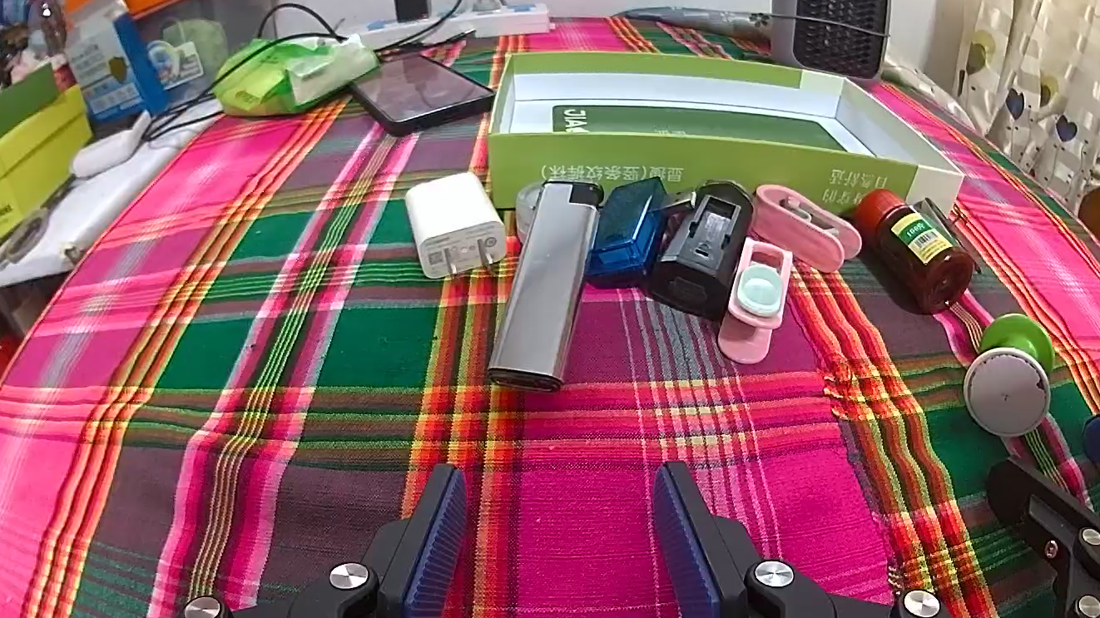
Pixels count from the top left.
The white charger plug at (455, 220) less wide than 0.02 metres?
no

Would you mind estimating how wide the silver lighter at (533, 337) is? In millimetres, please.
21 millimetres

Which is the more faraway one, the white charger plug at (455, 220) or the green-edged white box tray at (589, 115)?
the green-edged white box tray

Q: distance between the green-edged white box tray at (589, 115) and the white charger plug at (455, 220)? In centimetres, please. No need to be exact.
16 centimetres

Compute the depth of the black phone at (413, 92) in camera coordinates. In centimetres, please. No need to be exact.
32 centimetres

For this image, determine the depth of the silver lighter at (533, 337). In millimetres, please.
148 millimetres

